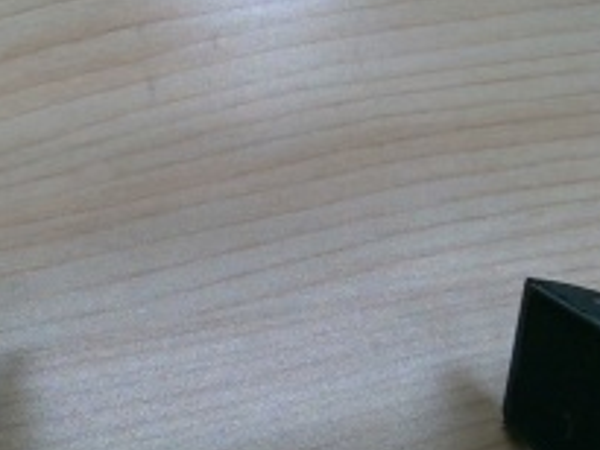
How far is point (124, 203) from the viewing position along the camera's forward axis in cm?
11.9

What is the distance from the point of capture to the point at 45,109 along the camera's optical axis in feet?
0.417

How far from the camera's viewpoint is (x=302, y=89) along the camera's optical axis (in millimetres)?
139

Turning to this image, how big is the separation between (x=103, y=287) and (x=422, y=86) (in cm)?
8.1

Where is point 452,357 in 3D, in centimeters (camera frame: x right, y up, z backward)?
(2.5, -2.3, -11.3)

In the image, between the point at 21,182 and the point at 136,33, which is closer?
the point at 21,182

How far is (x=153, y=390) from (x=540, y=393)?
5.7 cm

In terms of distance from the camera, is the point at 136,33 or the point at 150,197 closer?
the point at 150,197

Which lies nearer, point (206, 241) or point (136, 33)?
point (206, 241)

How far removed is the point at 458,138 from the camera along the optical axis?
138 millimetres

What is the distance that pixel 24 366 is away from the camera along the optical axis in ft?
0.326

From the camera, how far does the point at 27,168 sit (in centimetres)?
12.0

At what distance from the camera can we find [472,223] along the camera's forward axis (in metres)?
0.128

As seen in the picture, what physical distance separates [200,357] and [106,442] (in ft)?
0.068

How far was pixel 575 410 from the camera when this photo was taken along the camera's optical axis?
8.3 centimetres

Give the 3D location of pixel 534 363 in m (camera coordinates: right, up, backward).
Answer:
(0.031, -0.019, -0.090)

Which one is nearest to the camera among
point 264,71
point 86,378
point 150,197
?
point 86,378

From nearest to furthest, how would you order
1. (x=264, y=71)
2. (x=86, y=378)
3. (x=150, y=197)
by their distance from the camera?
(x=86, y=378), (x=150, y=197), (x=264, y=71)

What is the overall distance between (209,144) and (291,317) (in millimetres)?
40

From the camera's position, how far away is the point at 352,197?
5.00 inches

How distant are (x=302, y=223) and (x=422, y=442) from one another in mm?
44

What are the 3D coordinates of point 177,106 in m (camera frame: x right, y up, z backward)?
(-0.026, 0.025, -0.132)

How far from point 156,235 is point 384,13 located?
0.255ft
